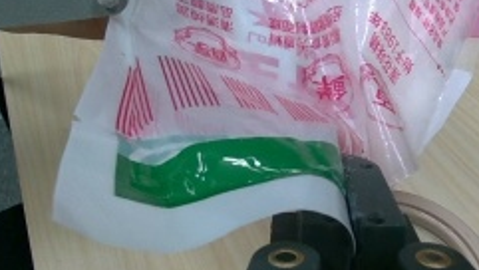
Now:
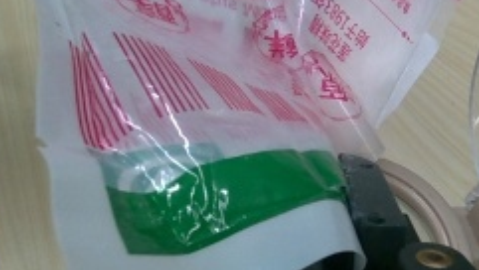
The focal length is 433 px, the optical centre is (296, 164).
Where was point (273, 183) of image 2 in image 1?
moved
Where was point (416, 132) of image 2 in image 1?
[441, 161]
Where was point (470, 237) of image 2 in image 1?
out of view
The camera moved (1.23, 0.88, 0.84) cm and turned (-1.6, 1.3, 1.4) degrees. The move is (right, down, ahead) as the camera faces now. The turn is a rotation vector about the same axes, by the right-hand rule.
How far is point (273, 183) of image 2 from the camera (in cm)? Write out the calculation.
Match in image 1: it moved, so can't triangulate
Depth by eye ≈ 7.9 cm
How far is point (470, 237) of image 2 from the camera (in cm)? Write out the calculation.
Match in image 1: out of view, so can't triangulate
Depth by eye ≈ 14.5 cm
